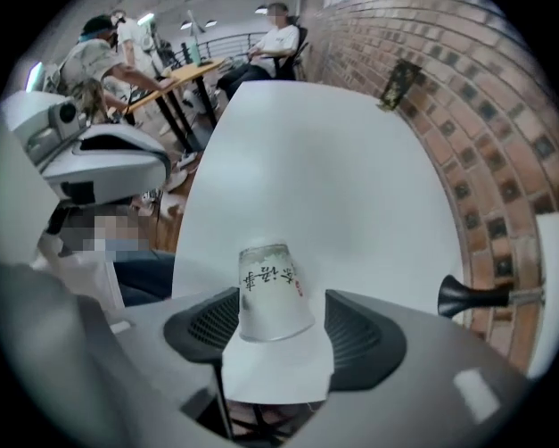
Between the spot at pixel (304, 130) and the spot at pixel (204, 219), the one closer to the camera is the spot at pixel (204, 219).
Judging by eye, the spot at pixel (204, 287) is 16.4 cm from the camera.
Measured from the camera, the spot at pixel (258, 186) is 21.1 cm away.
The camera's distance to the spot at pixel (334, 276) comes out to 17.1 cm.
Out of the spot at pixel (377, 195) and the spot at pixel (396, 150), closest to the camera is the spot at pixel (377, 195).
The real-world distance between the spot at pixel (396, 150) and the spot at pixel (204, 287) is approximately 49.5 cm.
